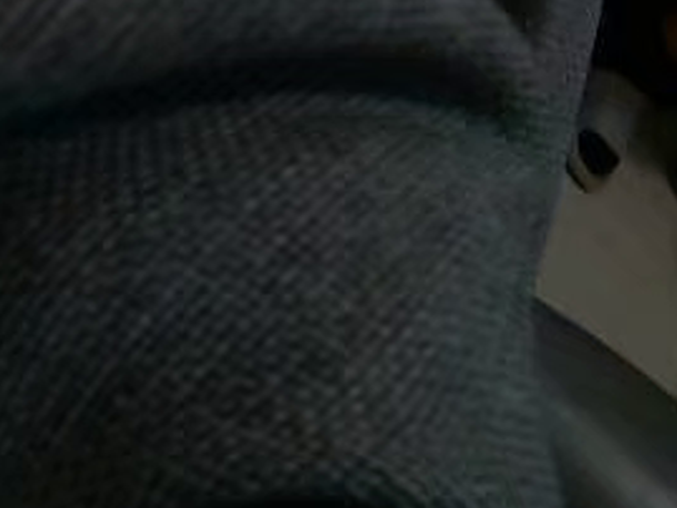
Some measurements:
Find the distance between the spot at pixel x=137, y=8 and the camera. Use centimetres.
5.4 cm
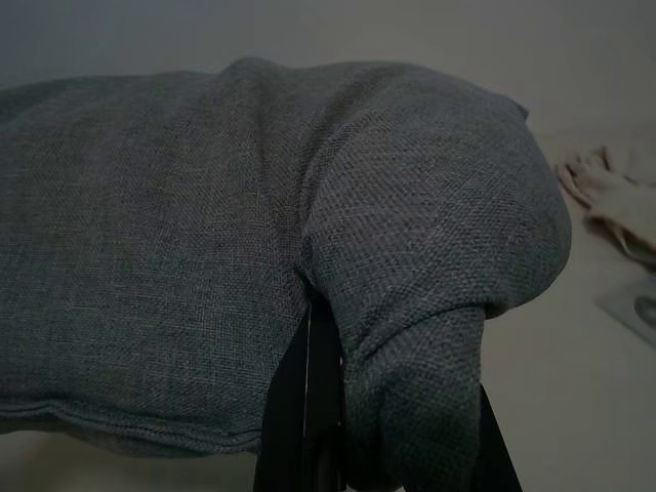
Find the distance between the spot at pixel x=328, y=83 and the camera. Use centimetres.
14.8 cm
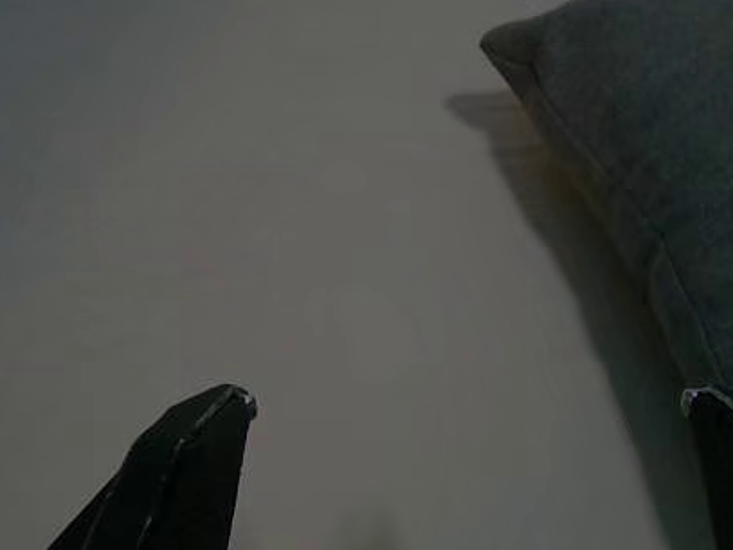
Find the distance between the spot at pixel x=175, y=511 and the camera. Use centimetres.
8.0 cm
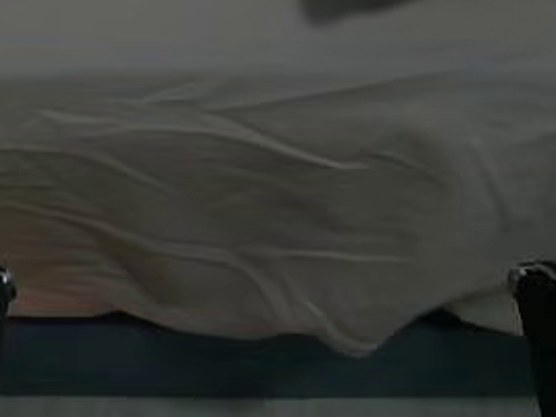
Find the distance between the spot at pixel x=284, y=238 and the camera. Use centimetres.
42.9 cm
